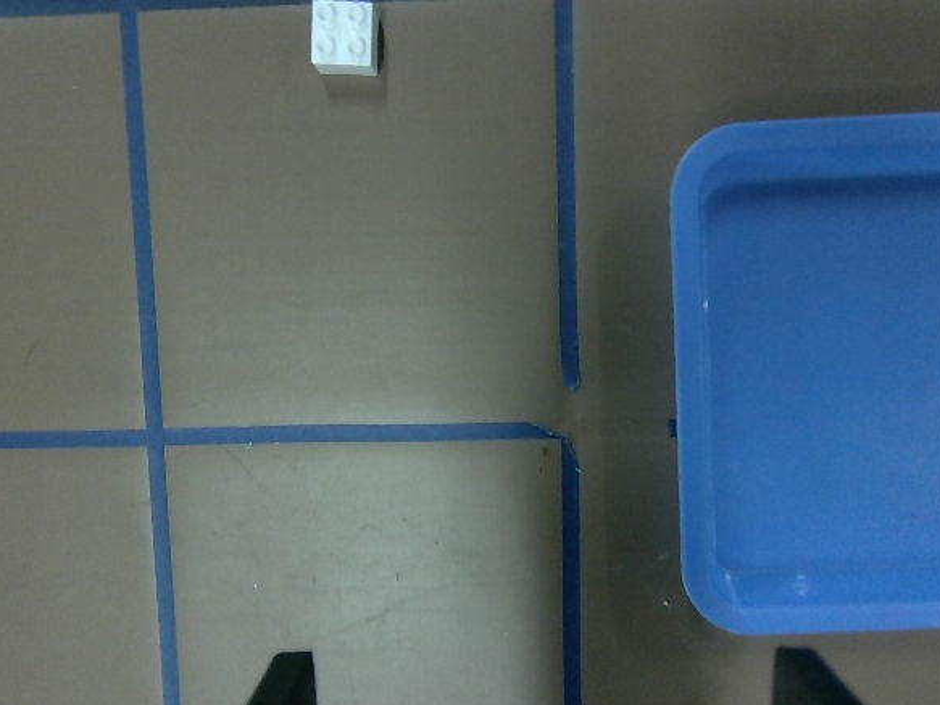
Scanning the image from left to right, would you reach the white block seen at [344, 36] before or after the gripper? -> before
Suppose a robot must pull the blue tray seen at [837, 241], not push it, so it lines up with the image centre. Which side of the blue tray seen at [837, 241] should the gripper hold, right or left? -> left
